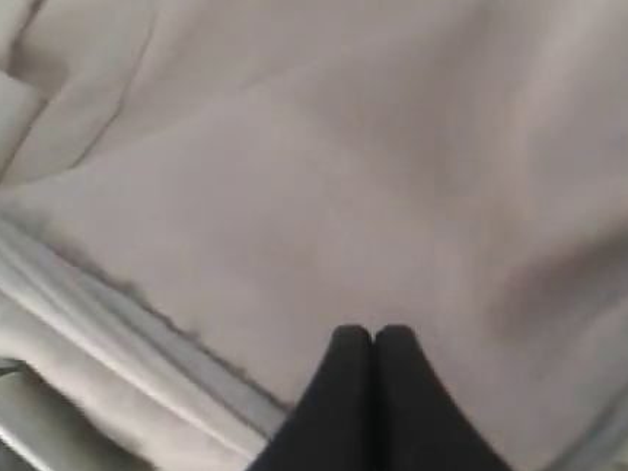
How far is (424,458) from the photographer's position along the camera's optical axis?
0.260 feet

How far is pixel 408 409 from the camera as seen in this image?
89 mm

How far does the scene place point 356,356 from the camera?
0.339 ft

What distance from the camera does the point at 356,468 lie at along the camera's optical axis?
3.18 inches

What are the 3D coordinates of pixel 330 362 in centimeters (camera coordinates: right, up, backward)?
(0.2, -1.8, -10.3)

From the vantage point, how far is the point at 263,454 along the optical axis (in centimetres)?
8.2

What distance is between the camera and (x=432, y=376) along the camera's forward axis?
98 mm

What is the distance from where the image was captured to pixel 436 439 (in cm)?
8.3

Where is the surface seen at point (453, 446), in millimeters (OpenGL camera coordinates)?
(16, -24, -81)

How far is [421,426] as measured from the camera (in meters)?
0.086

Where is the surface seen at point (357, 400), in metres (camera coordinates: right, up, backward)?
(0.006, -0.021, -0.092)

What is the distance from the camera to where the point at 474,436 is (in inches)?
3.31
